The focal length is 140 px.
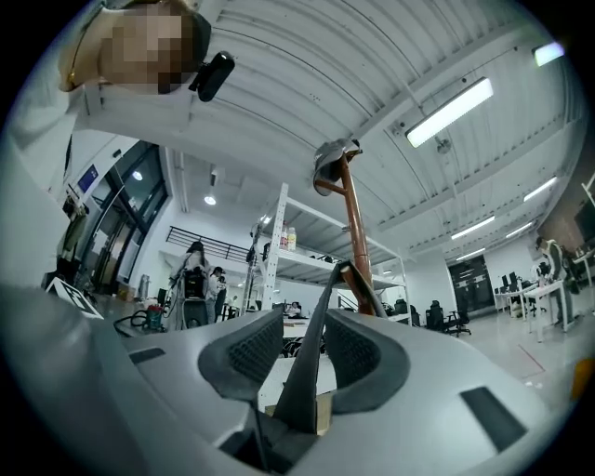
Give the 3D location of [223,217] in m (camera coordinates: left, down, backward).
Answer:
(3.558, -1.045, -5.952)

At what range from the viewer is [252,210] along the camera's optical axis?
556.1 centimetres

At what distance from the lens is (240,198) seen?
16.156ft

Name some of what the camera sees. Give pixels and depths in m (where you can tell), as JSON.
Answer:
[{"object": "pole", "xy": [356, 243], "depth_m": 0.293}, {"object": "strap", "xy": [311, 371]}]

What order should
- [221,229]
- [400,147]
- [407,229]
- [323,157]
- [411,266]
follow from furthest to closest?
[221,229]
[411,266]
[407,229]
[400,147]
[323,157]

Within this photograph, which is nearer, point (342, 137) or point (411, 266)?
point (342, 137)

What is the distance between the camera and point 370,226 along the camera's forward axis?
9.825ft

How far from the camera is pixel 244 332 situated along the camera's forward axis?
0.07 m

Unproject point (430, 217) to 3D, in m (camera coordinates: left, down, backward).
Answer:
(-2.940, -0.512, -2.476)

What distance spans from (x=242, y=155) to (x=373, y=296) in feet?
6.59

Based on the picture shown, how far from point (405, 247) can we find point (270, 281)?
473.2 cm

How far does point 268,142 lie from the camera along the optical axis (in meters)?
1.55

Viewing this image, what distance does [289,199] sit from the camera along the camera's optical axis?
1006mm

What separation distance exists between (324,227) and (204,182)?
5215 millimetres

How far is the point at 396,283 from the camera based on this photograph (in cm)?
153.1

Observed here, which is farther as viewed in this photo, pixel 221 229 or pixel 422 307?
pixel 221 229

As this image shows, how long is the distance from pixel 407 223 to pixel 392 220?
42.5cm

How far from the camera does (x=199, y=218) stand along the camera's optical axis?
5.85m
